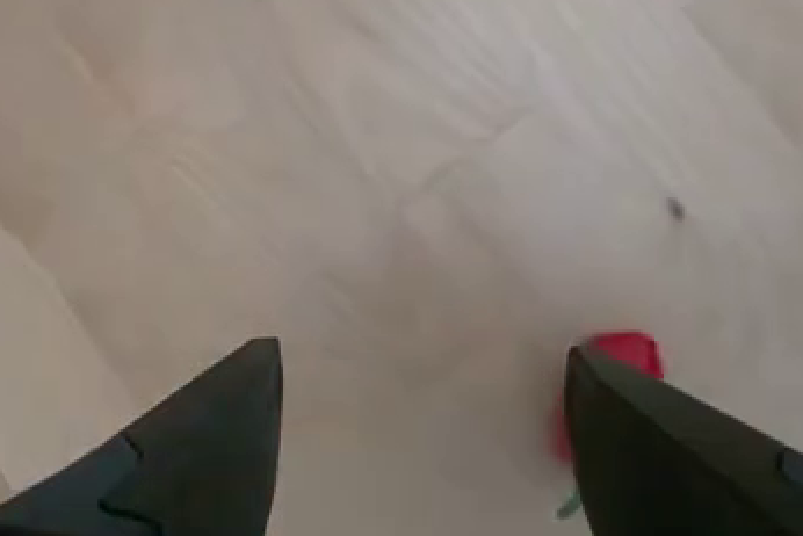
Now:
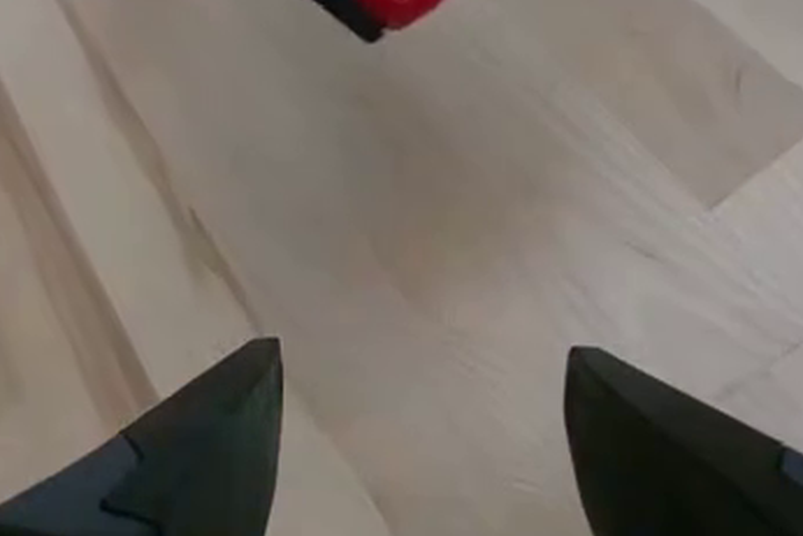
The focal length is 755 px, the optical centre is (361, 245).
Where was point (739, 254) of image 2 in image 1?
[457, 29]
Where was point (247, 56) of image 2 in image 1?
out of view
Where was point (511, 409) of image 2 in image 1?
[217, 205]
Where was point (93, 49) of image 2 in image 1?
out of view
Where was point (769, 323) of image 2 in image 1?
[481, 106]
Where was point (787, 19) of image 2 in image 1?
out of view
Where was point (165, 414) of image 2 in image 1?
on the gripper
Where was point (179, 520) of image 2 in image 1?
on the gripper
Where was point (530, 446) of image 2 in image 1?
[236, 244]
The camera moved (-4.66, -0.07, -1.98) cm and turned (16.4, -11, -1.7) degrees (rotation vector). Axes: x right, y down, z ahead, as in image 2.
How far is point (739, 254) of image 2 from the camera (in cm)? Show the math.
In image 1: (457, 29)
Lens distortion: small
Without the rotation = (457, 29) rotated by (-16.4, 11, 1.7) degrees = (607, 252)
Disparity in x = 607 − 739 = -132 px
Pixels from centre = 607 − 361 = 246 px
Depth = (focal length × move right − pixels from centre × move ahead) / disparity = (755 × (-4.66) − 246 × (-1.98)) / (-132) = (-3518.3 − (-487.08)) / (-132) = -3031.22 / (-132) = 23.0 cm
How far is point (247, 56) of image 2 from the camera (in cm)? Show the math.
In image 1: out of view, so can't triangulate
Estimated depth ≈ 30.9 cm
